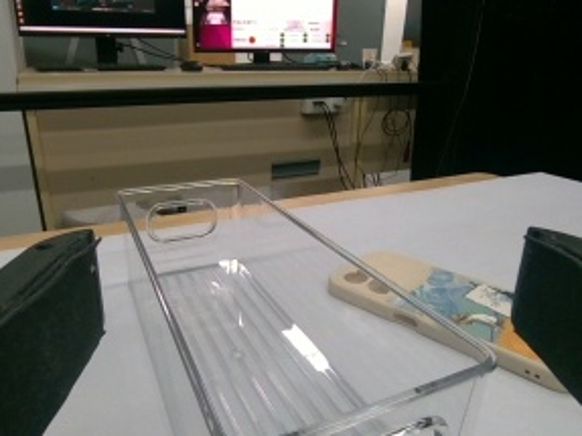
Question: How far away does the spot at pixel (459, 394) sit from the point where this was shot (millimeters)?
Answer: ~144 mm

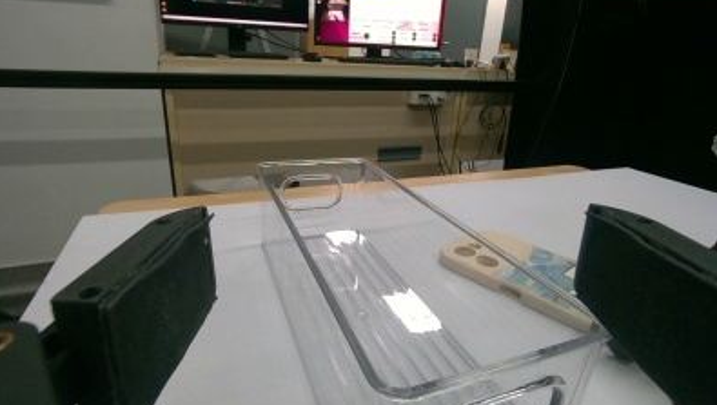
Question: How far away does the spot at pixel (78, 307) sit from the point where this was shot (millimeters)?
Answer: ~55 mm

